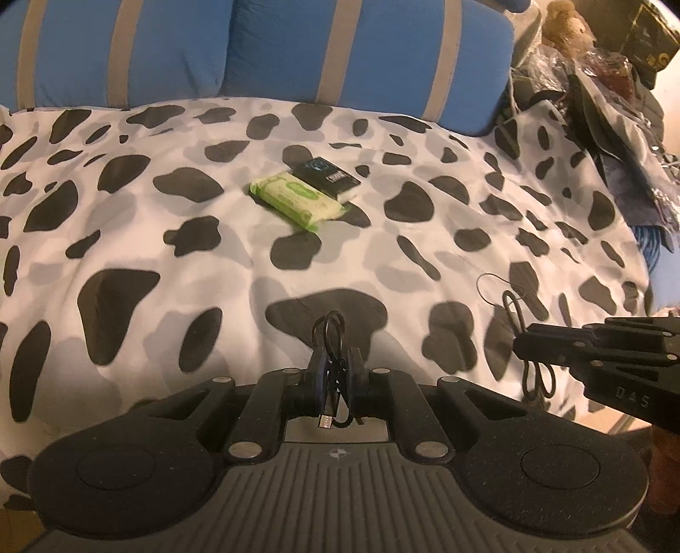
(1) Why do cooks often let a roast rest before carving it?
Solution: Resting helps the meat hold on to its juices when it is cut.
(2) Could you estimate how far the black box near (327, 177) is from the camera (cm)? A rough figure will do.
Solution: 36 centimetres
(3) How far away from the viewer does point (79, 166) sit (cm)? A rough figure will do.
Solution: 31 centimetres
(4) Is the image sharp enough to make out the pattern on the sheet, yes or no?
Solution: Yes
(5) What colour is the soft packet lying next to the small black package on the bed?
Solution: Green
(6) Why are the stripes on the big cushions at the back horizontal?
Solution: They aren't; the stripes run vertically.
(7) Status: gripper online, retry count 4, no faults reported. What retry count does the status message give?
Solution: The retry count is 4.
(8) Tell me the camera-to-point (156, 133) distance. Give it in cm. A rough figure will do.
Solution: 38 centimetres
